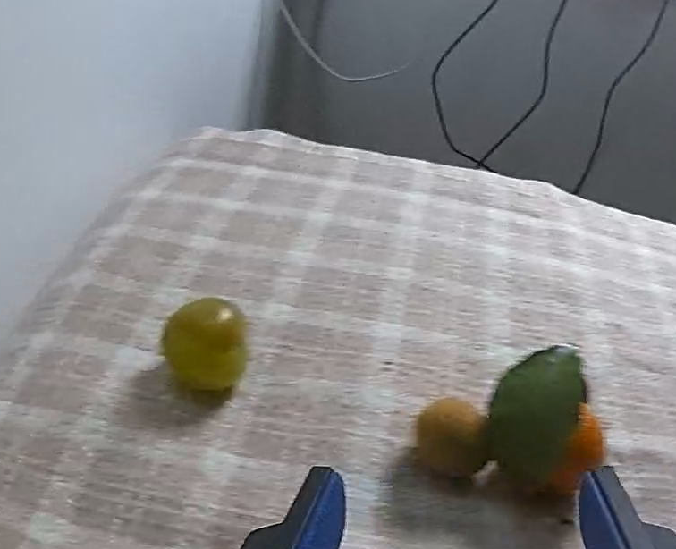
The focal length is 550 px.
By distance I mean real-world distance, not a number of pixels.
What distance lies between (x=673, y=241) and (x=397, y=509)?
28.2 centimetres

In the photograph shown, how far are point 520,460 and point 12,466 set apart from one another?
0.176m

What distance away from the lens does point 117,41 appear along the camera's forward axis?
28.0 cm

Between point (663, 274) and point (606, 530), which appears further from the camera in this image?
point (663, 274)

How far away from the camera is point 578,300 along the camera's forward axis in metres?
0.259

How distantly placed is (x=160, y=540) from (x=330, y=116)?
0.563m

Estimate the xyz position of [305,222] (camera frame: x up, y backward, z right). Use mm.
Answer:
(28, -292, -18)

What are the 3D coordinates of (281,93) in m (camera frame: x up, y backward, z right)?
(0.216, -0.636, -0.075)

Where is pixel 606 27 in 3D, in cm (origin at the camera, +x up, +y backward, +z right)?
(27.7, -50.1, 27.1)

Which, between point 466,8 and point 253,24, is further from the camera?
point 466,8

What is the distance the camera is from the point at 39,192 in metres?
0.244

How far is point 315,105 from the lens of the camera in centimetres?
64.1

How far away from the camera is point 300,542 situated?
0.088 meters

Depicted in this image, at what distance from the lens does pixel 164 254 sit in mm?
262

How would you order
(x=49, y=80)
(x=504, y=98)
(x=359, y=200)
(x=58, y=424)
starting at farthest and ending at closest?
(x=504, y=98), (x=359, y=200), (x=49, y=80), (x=58, y=424)

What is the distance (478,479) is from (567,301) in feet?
0.400

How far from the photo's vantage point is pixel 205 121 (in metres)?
0.441

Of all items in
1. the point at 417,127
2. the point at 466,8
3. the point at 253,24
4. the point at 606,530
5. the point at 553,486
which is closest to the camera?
the point at 606,530

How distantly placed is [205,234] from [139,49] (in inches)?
5.34

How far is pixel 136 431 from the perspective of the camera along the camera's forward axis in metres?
0.181

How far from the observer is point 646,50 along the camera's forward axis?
0.507m

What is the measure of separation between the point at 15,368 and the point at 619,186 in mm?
651

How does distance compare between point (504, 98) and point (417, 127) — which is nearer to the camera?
point (504, 98)
